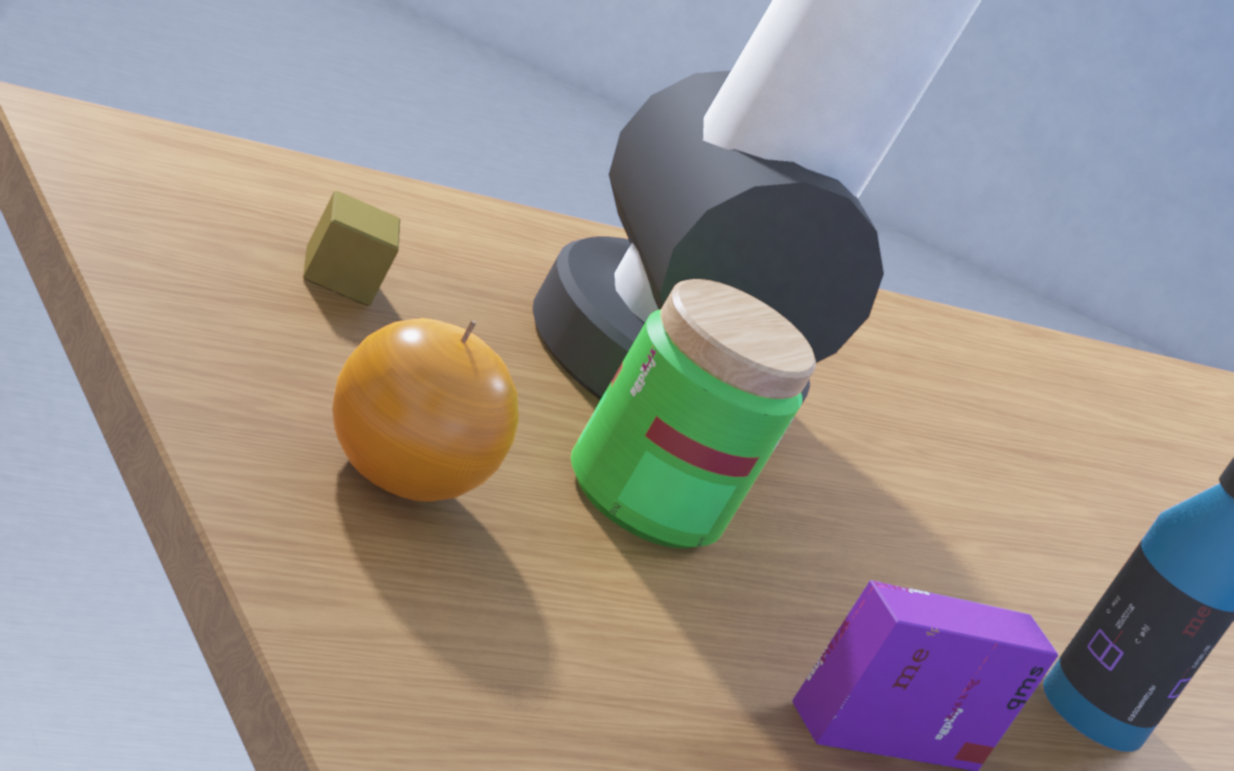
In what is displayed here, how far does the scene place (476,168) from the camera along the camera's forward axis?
382.7 cm

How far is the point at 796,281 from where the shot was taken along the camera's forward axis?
1.239 metres

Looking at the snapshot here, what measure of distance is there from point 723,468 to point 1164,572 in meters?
0.207

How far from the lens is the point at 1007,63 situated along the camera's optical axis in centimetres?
434.7

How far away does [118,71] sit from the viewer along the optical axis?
11.515 ft

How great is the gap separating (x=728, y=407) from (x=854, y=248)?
144mm

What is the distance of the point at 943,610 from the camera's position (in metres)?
1.089

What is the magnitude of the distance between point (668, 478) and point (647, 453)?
1.4 cm

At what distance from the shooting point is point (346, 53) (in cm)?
395.6

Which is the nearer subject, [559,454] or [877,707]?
[877,707]

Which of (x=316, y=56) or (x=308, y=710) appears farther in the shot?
(x=316, y=56)

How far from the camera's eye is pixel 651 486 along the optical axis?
1.148m

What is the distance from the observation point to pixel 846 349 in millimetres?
1468

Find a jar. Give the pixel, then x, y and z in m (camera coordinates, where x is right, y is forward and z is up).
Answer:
(692, 414), at (0.032, 1.133, -0.013)

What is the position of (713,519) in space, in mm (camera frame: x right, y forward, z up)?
(43, 1165, -59)

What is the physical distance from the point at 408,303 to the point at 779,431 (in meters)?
0.204

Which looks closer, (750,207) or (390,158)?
(750,207)

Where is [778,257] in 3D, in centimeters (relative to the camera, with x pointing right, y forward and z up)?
(7.5, 123.0, 5.9)
